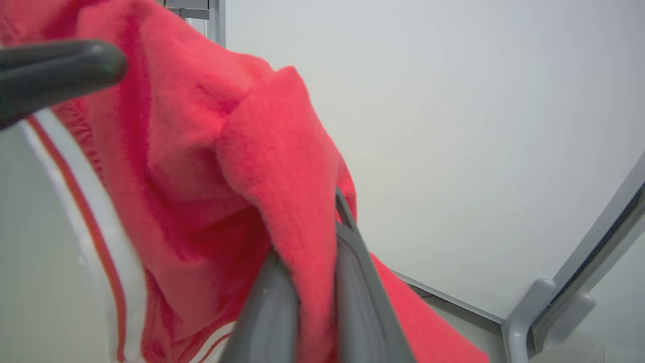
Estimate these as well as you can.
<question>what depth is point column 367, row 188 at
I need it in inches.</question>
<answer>25.8 in.</answer>
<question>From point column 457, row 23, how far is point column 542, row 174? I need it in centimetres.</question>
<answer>33.4 cm.</answer>
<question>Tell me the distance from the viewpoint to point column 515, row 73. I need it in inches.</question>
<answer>17.0 in.</answer>
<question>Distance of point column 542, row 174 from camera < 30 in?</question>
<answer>Yes.</answer>
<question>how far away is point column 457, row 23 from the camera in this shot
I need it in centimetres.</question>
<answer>44.6 cm.</answer>
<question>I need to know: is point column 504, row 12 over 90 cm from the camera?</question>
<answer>No.</answer>
